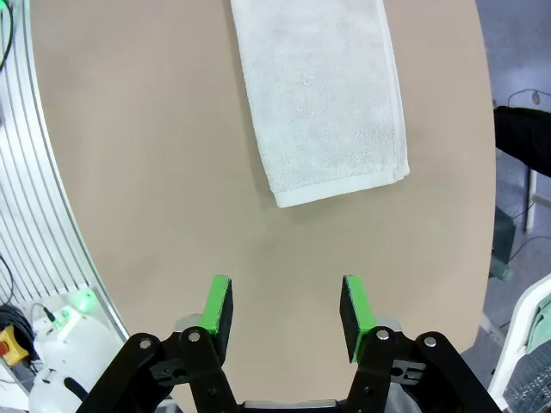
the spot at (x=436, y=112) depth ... 35.5 cm
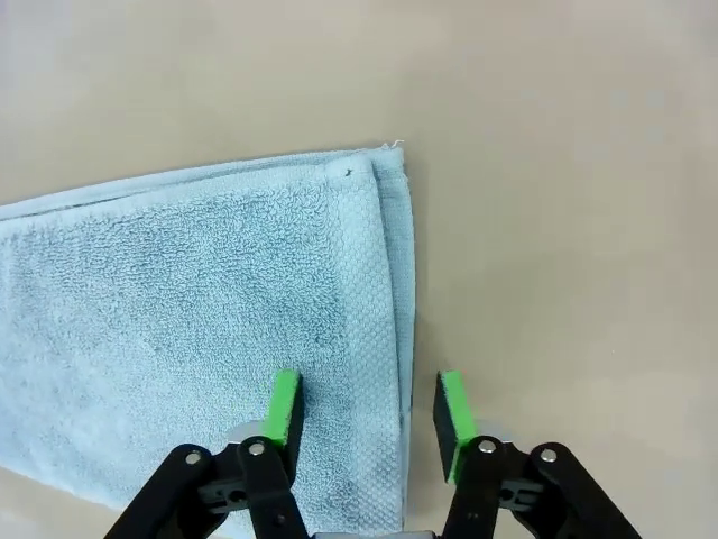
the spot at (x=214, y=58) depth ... 13.3 cm
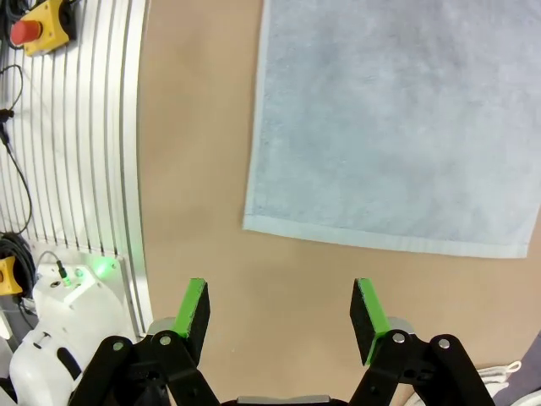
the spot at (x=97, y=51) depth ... 37.0 cm
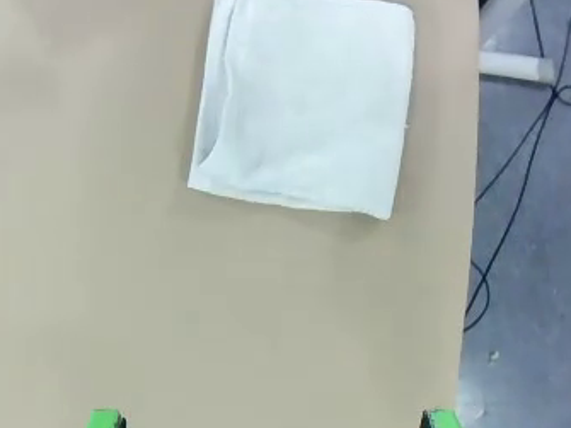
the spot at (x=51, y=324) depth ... 50.3 cm
